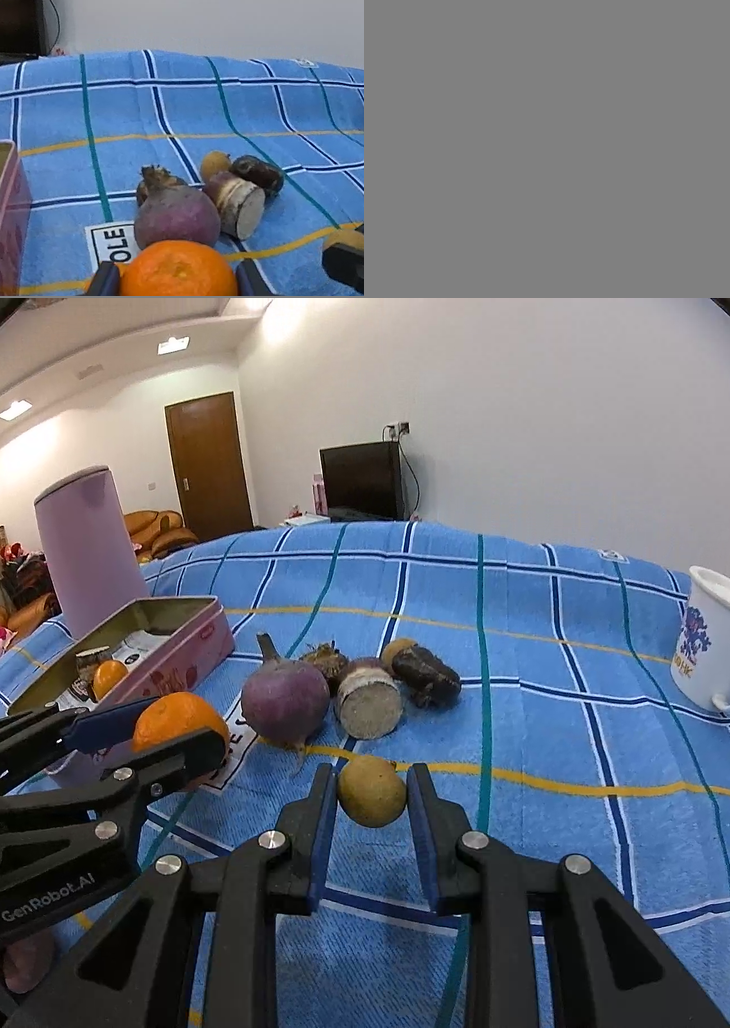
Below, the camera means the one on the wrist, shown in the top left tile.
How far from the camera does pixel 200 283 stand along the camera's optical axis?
0.316 feet

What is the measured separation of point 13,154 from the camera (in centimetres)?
19.3

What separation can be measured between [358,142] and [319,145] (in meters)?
0.069

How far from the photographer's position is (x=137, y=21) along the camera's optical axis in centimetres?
141.7

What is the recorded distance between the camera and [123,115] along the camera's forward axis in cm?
32.8

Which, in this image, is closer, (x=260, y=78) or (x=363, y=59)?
(x=260, y=78)

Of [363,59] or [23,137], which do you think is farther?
[363,59]

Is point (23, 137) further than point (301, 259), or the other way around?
point (23, 137)

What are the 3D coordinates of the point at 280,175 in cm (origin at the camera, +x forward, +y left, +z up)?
(22.7, -7.3, -1.9)

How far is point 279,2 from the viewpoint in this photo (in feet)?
3.739

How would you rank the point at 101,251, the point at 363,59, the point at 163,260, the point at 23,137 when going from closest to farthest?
1. the point at 163,260
2. the point at 101,251
3. the point at 23,137
4. the point at 363,59

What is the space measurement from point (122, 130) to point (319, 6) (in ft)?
3.680

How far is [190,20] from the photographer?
132.2cm

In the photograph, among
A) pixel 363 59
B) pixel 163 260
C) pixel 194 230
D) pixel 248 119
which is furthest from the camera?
pixel 363 59

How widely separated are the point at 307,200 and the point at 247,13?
1160mm

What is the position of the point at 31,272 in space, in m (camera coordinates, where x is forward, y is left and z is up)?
(0.165, 0.092, -0.073)

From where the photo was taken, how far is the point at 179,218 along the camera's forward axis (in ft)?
0.527

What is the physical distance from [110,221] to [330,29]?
1219mm

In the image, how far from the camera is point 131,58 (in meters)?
0.365

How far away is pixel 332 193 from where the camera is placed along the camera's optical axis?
0.249 metres

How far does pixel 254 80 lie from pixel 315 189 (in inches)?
6.98

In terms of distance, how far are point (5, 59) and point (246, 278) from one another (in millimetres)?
1970

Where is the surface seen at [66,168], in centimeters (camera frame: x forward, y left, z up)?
(26.2, 10.0, -1.6)
